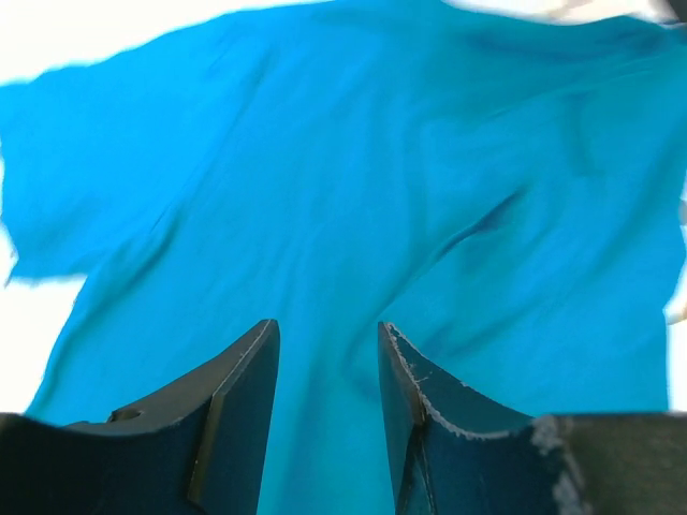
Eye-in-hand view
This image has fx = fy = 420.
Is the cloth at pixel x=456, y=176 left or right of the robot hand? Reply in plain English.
The cloth is positioned to the gripper's right.
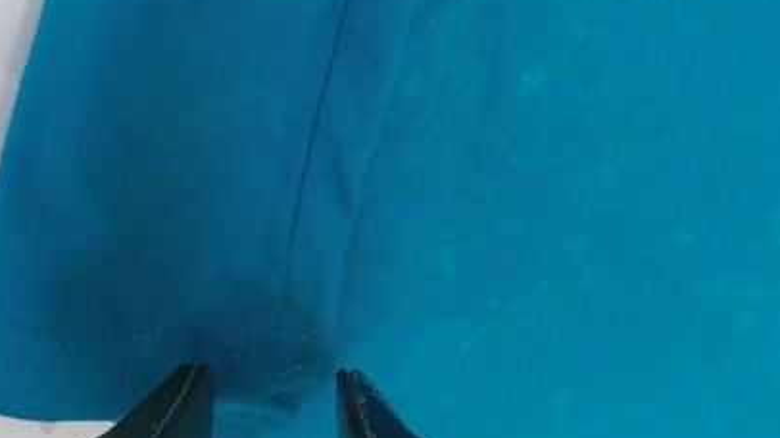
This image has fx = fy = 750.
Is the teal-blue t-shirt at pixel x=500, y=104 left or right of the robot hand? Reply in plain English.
The teal-blue t-shirt is positioned to the gripper's right.
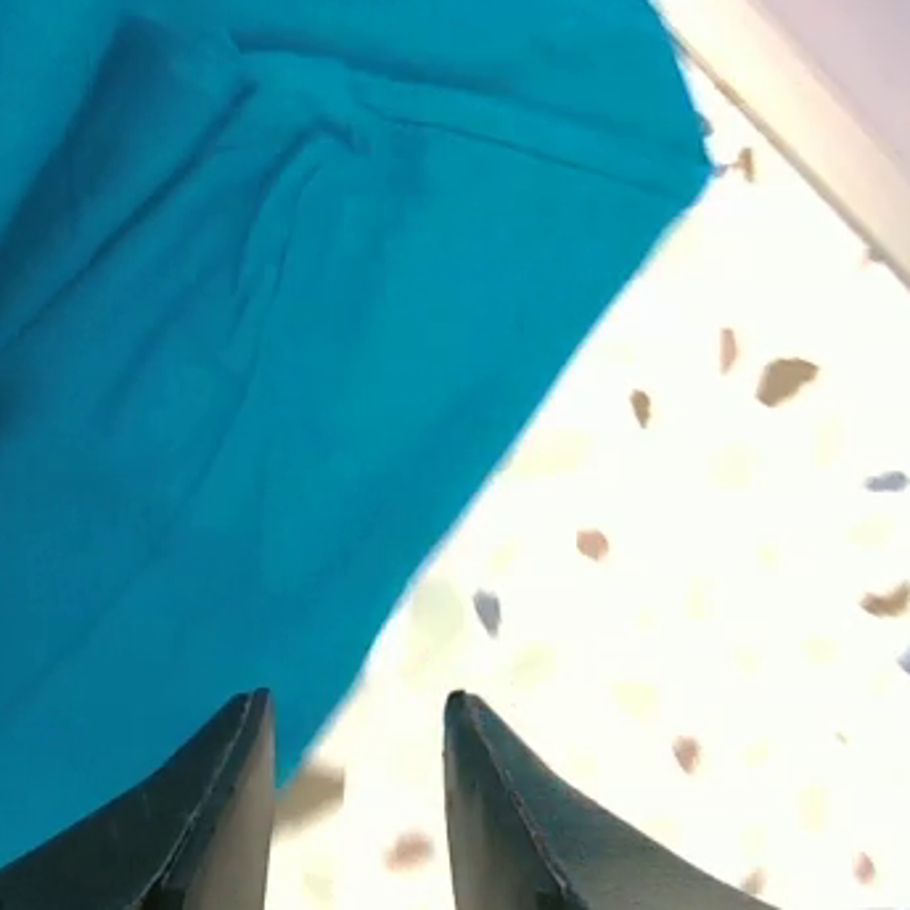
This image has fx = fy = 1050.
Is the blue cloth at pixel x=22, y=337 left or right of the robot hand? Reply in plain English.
The blue cloth is positioned to the gripper's left.
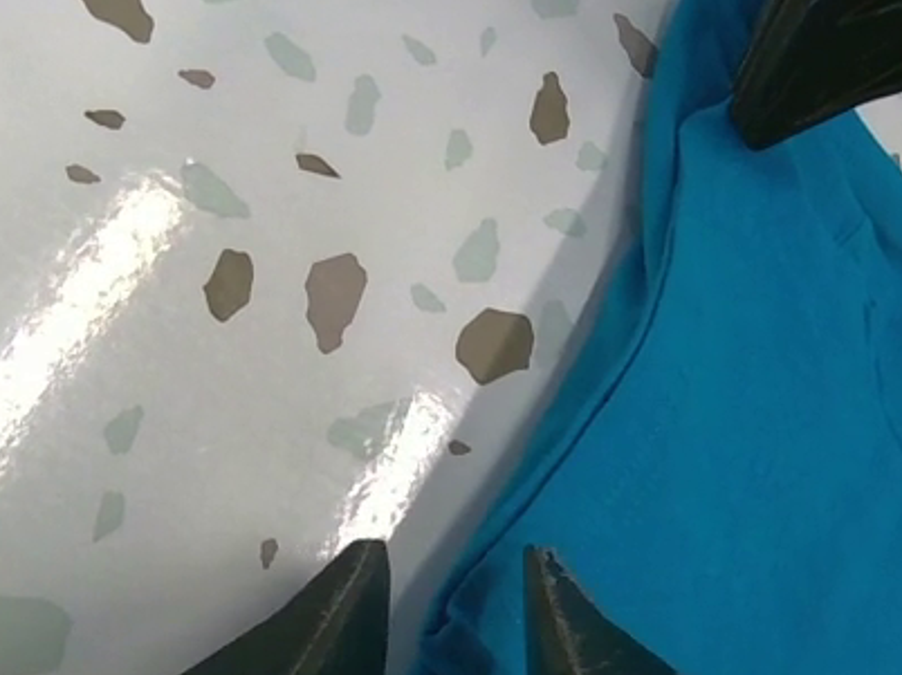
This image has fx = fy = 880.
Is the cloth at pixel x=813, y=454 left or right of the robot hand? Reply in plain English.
The cloth is positioned to the gripper's right.
